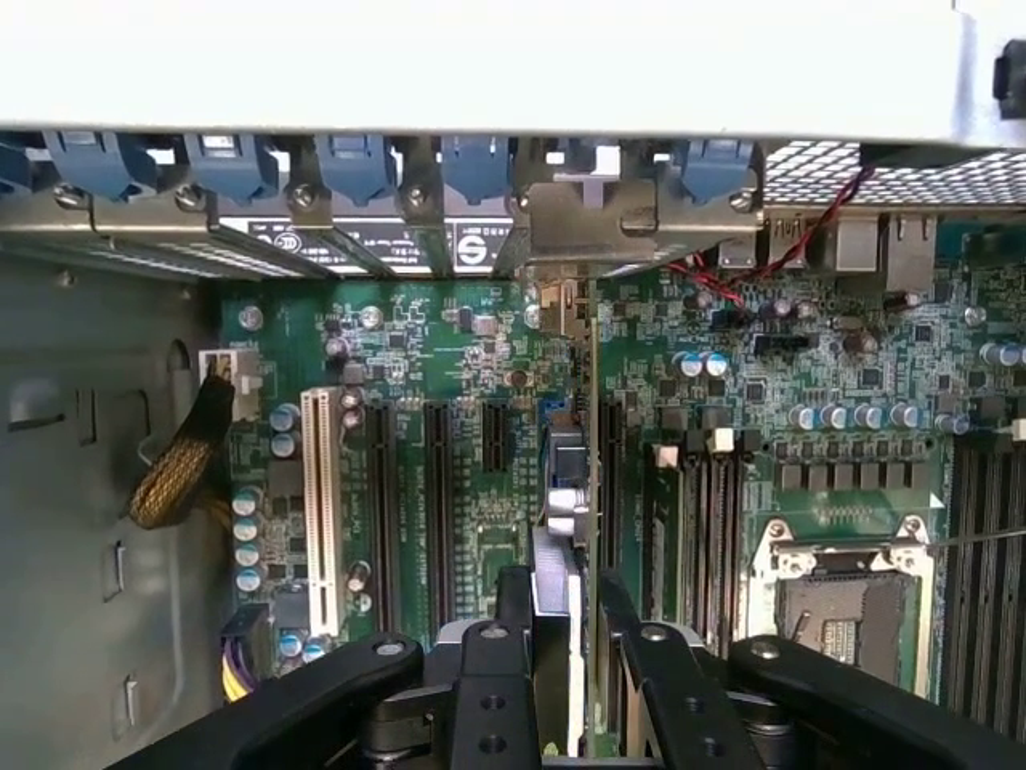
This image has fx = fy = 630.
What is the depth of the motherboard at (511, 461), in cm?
23.9
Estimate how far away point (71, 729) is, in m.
0.148
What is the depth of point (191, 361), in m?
0.213
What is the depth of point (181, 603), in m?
0.201
